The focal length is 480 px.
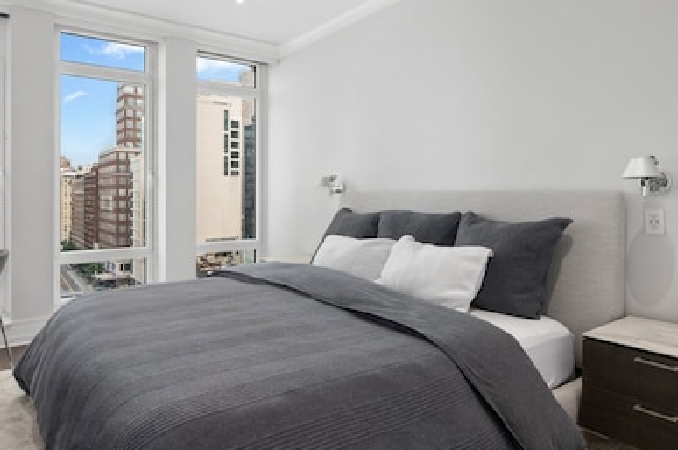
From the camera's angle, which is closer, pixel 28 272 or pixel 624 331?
pixel 624 331

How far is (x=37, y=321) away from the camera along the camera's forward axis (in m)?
3.77

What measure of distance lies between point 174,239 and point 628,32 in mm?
3855

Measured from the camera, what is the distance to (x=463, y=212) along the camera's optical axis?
3245mm

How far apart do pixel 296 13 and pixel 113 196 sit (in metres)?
2.49

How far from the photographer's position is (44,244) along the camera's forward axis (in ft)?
12.4

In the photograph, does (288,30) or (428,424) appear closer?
(428,424)

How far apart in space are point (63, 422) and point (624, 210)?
8.94ft

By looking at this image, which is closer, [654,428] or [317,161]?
[654,428]

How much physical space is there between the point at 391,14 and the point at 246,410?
3398 millimetres

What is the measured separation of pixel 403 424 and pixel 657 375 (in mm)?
1159

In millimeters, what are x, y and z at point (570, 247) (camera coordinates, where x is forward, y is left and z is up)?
(2770, -1222, -109)

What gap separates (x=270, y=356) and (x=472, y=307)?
4.57ft

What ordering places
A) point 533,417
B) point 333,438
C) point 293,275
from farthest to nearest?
point 293,275
point 533,417
point 333,438

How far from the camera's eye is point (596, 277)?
8.70 feet

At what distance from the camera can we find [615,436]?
222 cm

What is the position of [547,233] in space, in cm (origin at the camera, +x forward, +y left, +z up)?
(267, -107, -3)

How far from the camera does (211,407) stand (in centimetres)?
137

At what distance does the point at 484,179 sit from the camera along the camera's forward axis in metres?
3.28

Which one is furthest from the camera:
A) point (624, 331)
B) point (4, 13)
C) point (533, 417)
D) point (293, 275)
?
point (4, 13)

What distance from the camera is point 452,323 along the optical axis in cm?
206

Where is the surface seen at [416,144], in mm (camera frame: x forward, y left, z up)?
(3741, -568, 630)

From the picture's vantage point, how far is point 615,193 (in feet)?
8.65
